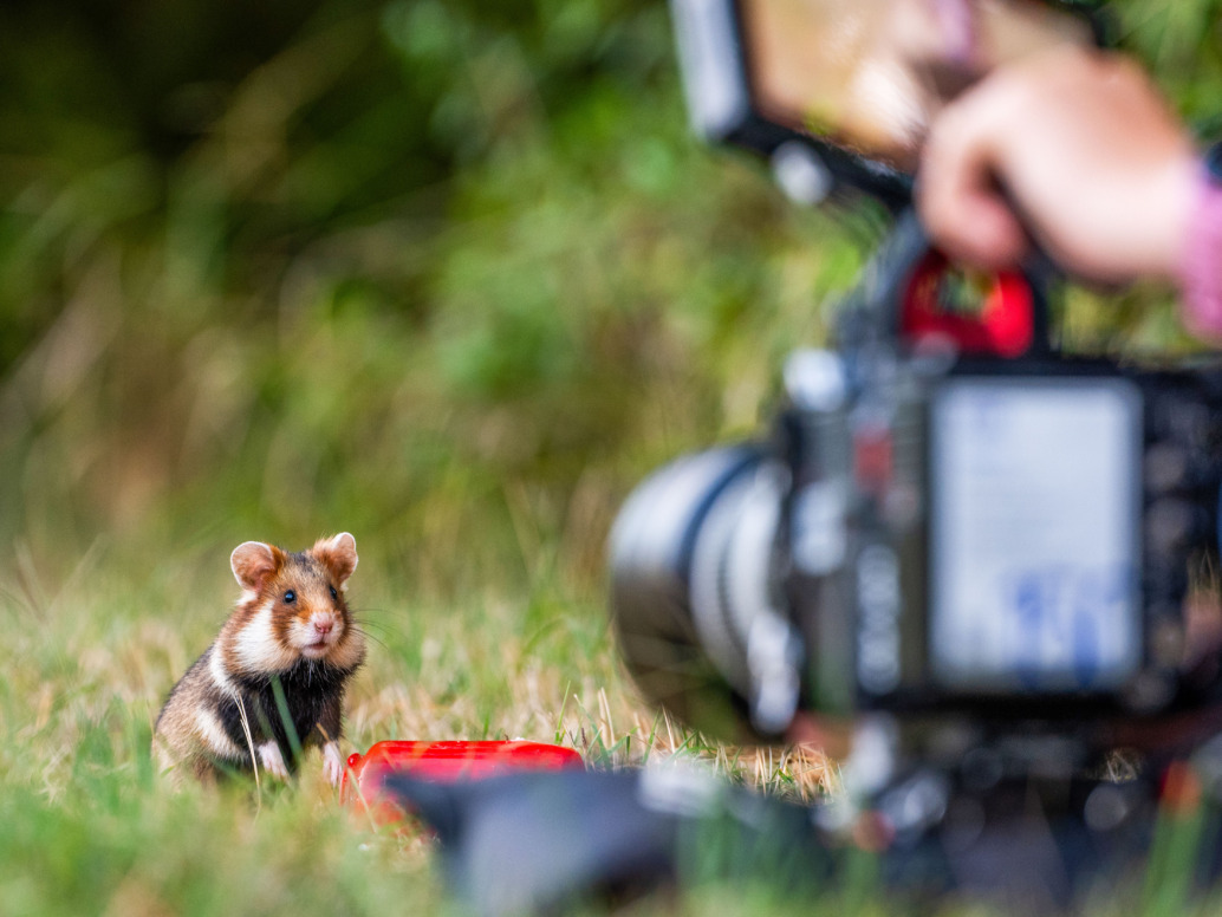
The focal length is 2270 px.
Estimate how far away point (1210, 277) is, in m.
1.152
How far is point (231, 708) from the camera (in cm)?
133.0
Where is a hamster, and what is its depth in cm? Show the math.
Position in the image: (265, 659)
Opposite edges: (205, 781), (346, 532)
Span in the image = sqrt((346 - 205)^2 + (781 - 532)^2) = 286 px
Physical span ≈ 17.0 cm
Depth = focal length * physical span / span in the image = 2270 * 17.0 / 286 = 134.9 cm
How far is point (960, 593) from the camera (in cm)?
112.6
